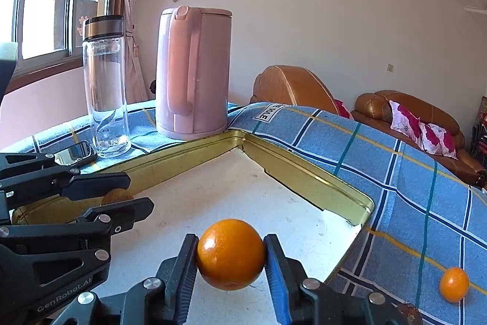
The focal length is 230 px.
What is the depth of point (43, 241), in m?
0.08
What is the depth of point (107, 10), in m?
1.34
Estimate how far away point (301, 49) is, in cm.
198.3
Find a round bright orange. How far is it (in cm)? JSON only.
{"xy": [231, 254], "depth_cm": 9.9}
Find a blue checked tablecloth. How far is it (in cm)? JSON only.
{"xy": [410, 194], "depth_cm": 24.1}
